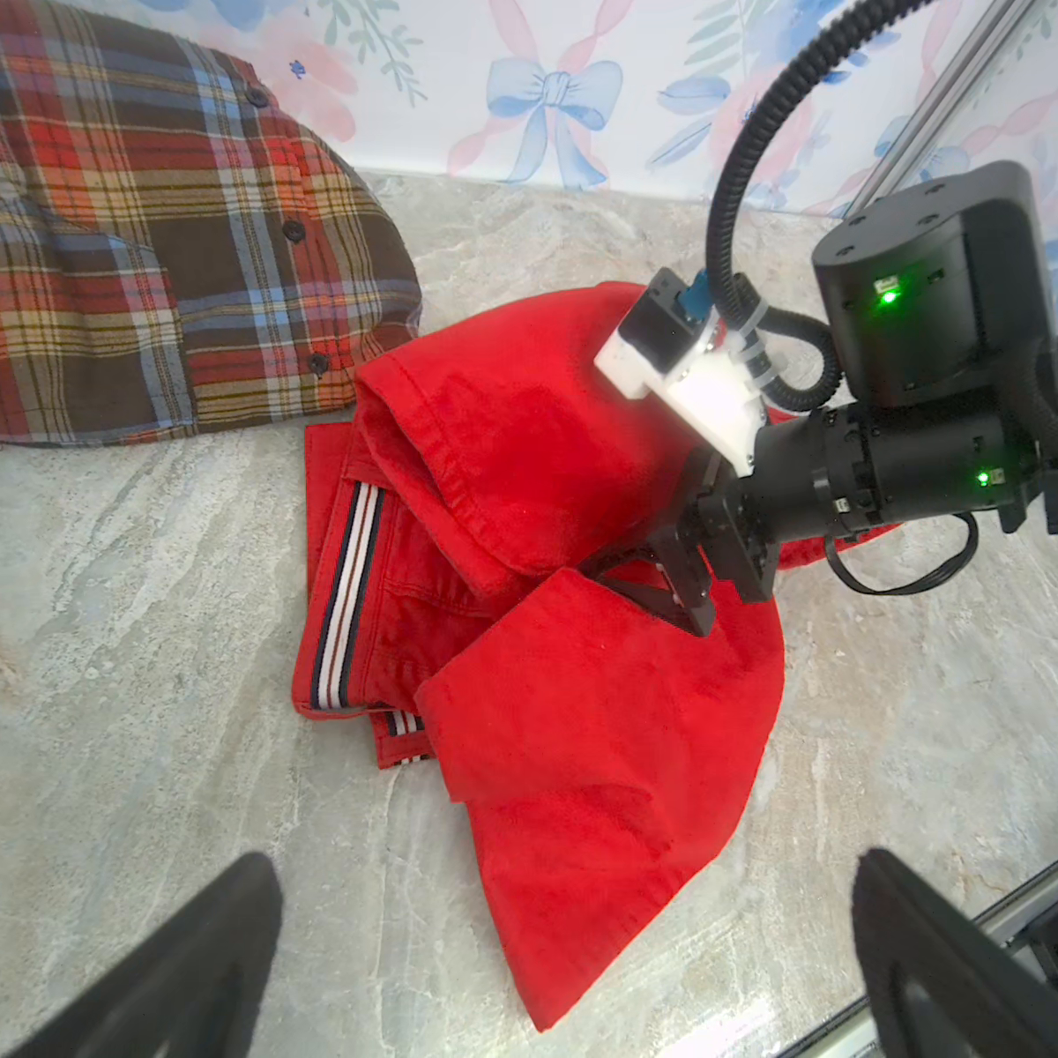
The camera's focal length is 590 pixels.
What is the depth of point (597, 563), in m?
0.32
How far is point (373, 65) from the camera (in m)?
0.52
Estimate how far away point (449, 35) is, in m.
0.52
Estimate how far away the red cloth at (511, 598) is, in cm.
28.3
